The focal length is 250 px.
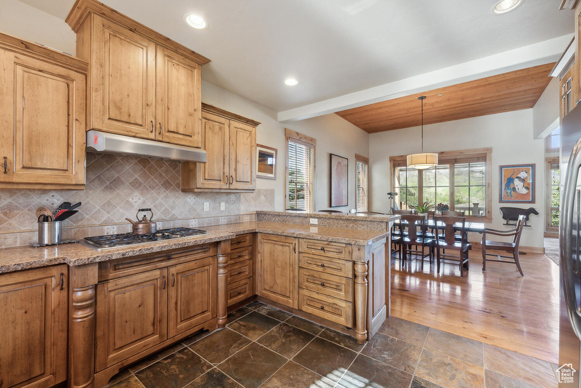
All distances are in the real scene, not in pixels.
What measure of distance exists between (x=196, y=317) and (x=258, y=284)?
2.76 ft

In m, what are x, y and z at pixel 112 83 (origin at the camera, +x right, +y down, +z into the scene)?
(-1.40, -0.87, 1.94)

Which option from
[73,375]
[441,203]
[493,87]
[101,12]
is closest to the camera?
[73,375]

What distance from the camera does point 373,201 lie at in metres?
7.47

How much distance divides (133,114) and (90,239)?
3.54ft

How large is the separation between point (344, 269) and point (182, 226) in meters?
1.85

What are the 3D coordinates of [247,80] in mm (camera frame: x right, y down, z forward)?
(-533, -1408, 3062)

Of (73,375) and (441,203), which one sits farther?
(441,203)

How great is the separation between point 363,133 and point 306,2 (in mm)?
5708

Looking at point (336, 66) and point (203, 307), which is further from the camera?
point (336, 66)

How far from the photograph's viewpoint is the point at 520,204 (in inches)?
220

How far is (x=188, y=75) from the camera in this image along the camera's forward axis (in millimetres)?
2457

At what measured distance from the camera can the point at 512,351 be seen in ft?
6.63

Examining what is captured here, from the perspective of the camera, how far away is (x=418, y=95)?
459 cm

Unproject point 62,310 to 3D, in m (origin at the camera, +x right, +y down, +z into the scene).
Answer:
(-1.44, 0.73, 1.55)

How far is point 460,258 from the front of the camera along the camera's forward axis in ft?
12.7

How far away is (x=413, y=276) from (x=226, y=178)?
3.24 m

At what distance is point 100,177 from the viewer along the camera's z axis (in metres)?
2.19

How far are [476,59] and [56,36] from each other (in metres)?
3.88

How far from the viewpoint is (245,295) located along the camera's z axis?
2816mm

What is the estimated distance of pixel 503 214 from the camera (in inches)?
222

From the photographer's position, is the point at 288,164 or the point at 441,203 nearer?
the point at 288,164

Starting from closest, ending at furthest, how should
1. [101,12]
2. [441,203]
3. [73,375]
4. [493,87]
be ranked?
[73,375] → [101,12] → [493,87] → [441,203]
